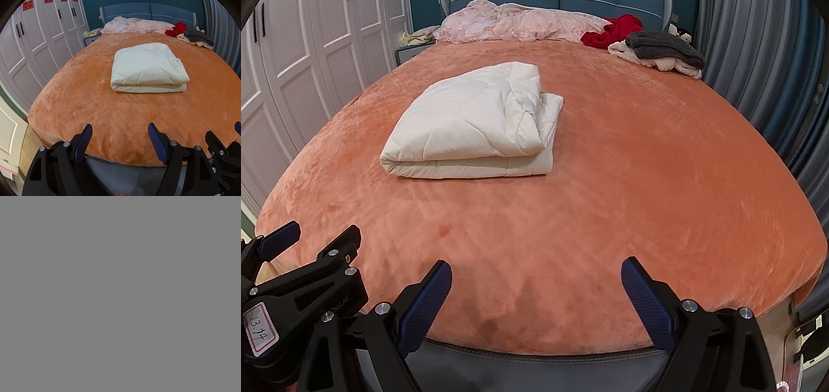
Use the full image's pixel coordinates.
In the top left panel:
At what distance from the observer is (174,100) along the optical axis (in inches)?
10.66

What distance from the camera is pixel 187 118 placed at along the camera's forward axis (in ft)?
0.732

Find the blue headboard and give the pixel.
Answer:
(147, 12)

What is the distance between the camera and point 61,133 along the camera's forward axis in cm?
24.2

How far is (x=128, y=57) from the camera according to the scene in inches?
12.10

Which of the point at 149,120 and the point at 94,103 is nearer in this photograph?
the point at 149,120

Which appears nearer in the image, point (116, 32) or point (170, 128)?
point (170, 128)

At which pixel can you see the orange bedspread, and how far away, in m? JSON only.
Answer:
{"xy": [105, 108], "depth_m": 0.289}

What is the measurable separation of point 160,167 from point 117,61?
37.4 cm

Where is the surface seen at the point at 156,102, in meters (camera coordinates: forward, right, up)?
(0.277, 0.113, -0.005)

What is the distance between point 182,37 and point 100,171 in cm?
144.8

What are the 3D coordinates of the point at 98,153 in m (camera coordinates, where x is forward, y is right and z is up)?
(0.214, -0.059, -0.137)

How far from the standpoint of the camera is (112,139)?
0.741ft

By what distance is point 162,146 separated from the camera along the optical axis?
0.234 ft

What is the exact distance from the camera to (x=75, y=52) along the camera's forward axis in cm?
147.1

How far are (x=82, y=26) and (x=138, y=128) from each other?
2269mm

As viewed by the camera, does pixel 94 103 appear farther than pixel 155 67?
Yes

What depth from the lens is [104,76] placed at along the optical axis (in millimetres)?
412

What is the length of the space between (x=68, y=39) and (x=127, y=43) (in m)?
1.220
